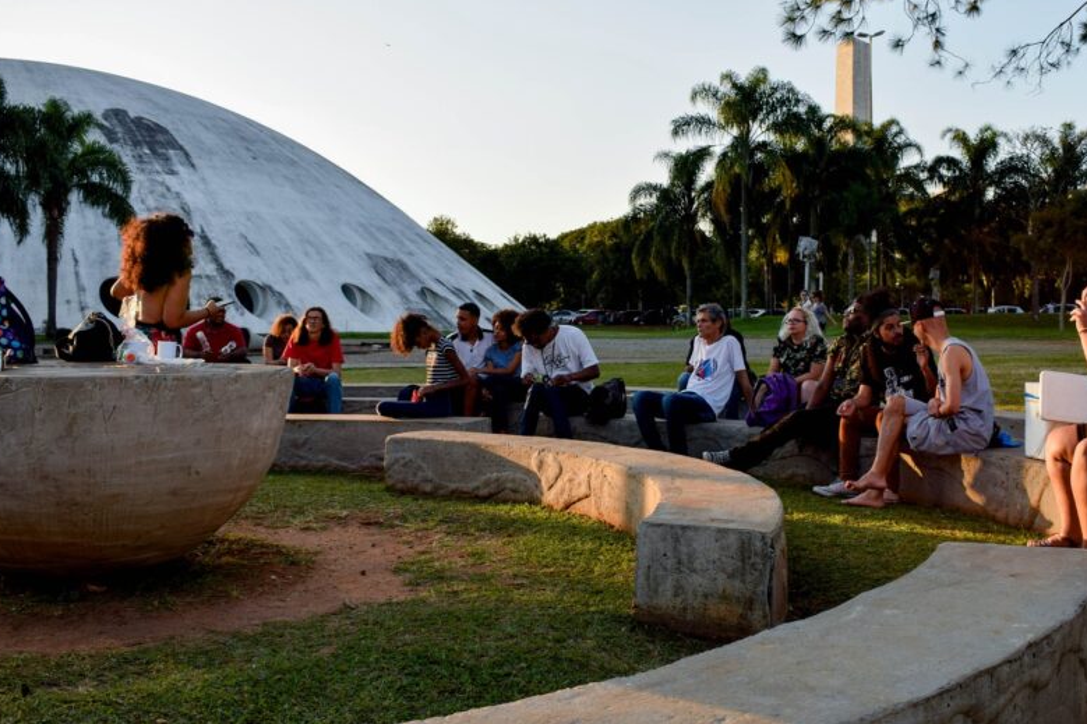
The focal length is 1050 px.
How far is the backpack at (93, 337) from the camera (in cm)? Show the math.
Endpoints: (56, 339), (123, 339)
Actual size: about 26.1 cm
Apparent size = 123 - 56 = 67 px
Depth = focal length * actual size / apparent size = 1050 * 26.1 / 67 = 409.0 cm
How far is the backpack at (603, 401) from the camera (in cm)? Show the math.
Endpoints: (606, 380), (606, 424)
Actual size: about 29.6 cm
Apparent size = 424 - 380 = 44 px
Depth = focal length * actual size / apparent size = 1050 * 29.6 / 44 = 706.4 cm
